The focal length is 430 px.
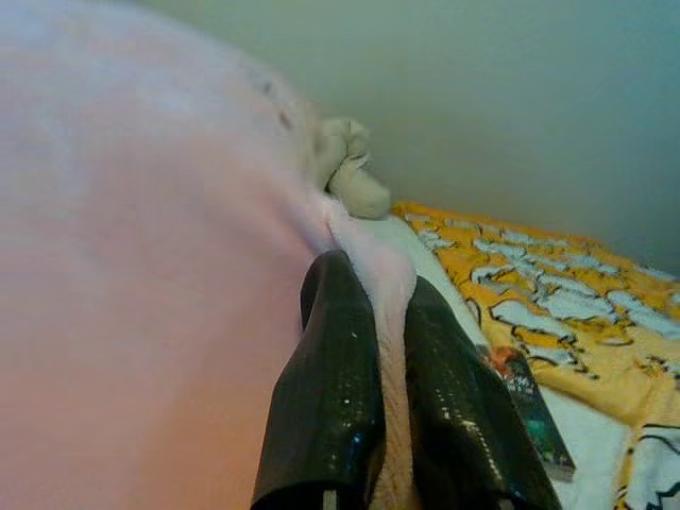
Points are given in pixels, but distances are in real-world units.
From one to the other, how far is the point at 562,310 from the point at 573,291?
0.587 feet

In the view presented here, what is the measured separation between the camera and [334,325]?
0.065 m

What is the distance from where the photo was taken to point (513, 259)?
1191mm

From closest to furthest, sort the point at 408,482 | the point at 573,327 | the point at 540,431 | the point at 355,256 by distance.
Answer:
the point at 408,482
the point at 355,256
the point at 540,431
the point at 573,327

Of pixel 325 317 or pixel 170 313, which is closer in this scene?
pixel 325 317

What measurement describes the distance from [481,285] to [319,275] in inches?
35.72

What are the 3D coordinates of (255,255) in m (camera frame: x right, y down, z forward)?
(-0.021, 0.001, 0.109)

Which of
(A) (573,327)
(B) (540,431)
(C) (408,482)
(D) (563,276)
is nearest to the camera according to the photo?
(C) (408,482)

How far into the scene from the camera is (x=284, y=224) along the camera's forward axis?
109 mm

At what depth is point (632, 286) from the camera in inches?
45.69

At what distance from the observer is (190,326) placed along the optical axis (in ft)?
0.331

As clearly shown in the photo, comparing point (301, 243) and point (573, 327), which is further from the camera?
point (573, 327)

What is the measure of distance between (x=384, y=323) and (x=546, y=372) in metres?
0.613

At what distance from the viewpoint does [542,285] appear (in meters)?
1.014

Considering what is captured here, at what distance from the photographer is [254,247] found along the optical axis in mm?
110

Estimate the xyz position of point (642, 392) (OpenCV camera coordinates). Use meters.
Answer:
(0.391, 0.182, 0.557)

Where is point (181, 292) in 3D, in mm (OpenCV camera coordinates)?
(-38, 10, 105)

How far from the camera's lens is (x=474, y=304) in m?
0.819

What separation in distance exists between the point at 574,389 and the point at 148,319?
61.4cm

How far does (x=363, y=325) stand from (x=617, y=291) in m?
1.242

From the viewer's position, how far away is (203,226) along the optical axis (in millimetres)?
113

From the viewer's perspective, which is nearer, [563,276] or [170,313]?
[170,313]
